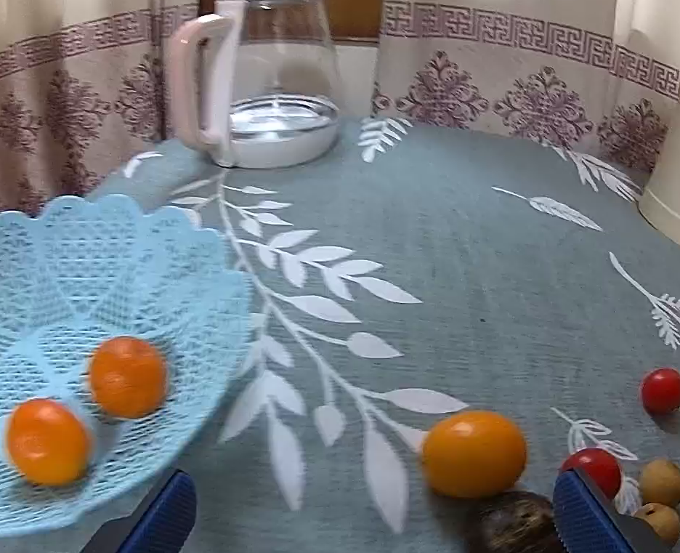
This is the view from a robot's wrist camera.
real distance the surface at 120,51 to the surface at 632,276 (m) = 0.683
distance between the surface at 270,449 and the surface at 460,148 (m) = 0.422
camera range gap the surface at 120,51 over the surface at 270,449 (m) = 0.346
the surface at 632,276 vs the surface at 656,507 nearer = surface at 656,507
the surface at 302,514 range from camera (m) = 0.162
